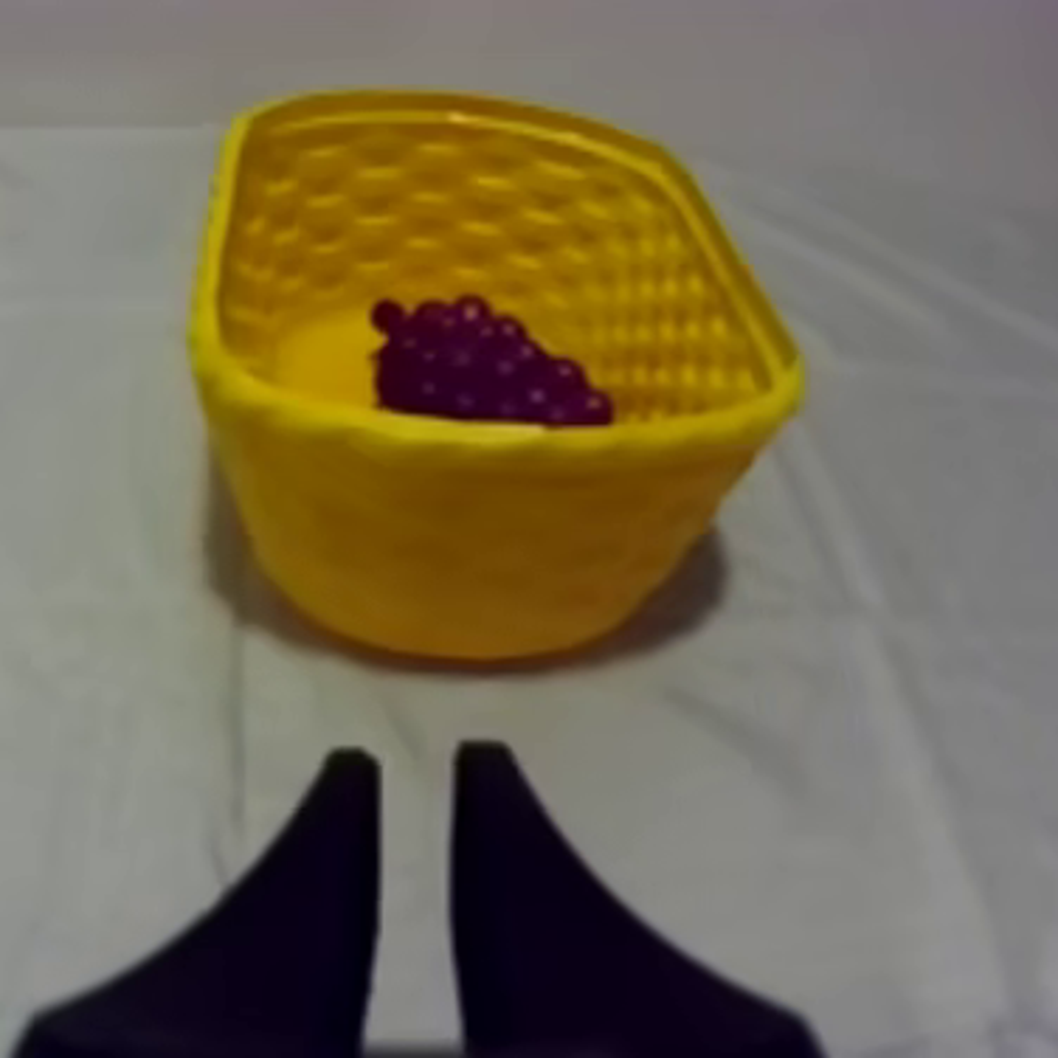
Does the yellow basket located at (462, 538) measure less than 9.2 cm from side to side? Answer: No
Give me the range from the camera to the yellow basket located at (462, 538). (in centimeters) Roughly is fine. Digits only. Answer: 28
